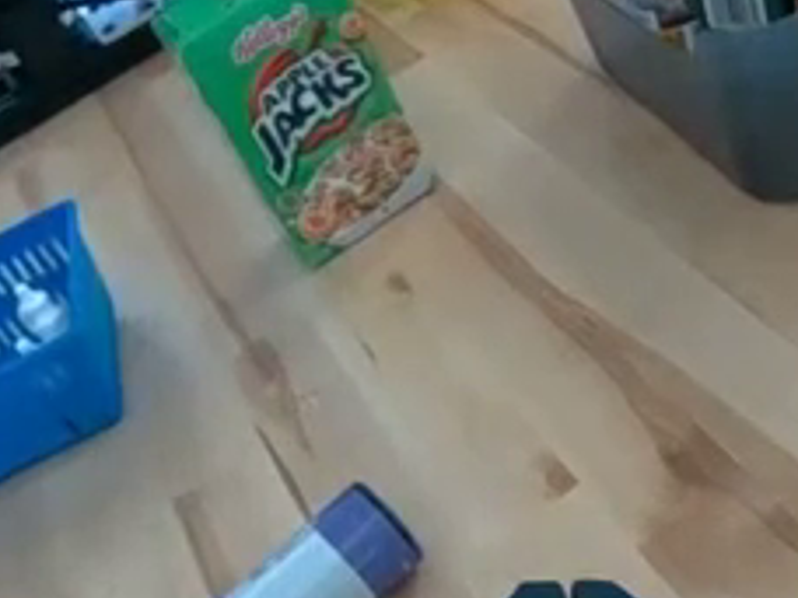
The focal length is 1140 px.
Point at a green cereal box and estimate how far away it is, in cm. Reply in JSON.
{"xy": [264, 33], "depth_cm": 45.2}
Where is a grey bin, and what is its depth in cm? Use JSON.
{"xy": [792, 110], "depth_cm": 40.3}
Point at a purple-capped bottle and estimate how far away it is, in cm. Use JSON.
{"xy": [351, 557], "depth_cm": 36.2}
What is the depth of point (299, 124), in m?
0.48
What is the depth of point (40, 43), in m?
0.73
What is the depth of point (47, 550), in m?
0.46
